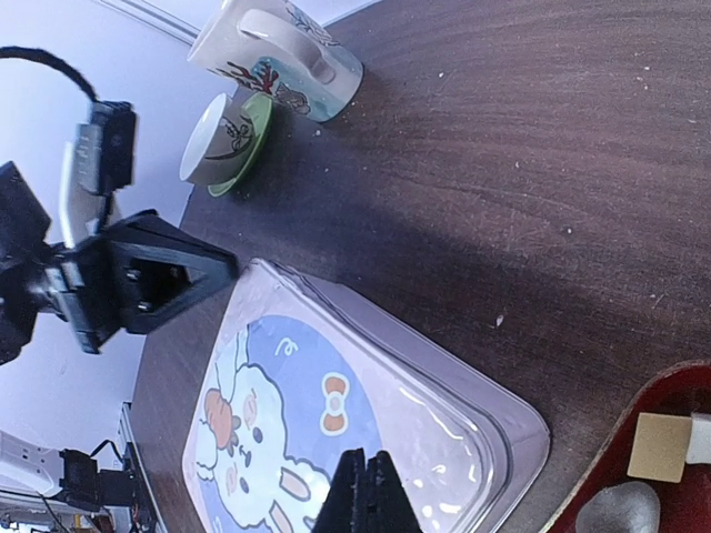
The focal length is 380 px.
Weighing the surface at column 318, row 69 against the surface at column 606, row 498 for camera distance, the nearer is the surface at column 606, row 498.
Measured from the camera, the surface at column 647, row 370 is 114 millimetres away.
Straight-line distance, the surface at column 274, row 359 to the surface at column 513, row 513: 133 millimetres.
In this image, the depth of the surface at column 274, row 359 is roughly 172 millimetres.
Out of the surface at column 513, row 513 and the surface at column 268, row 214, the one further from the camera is the surface at column 268, row 214.
